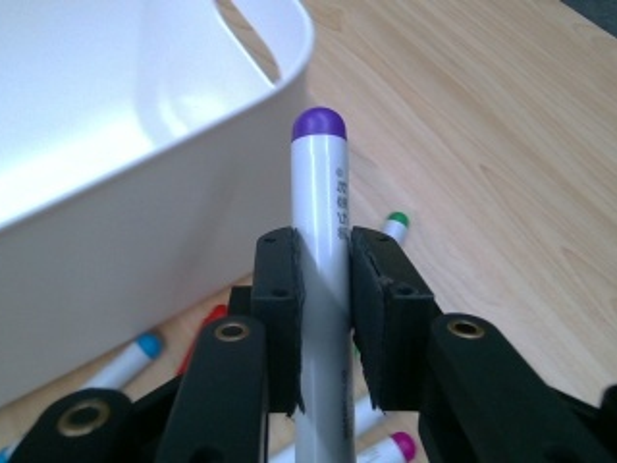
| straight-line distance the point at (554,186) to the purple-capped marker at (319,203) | 0.252 m. |
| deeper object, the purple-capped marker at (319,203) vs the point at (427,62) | The point at (427,62). |
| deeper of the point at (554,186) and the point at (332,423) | The point at (554,186). |
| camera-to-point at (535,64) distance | 0.347 m. |
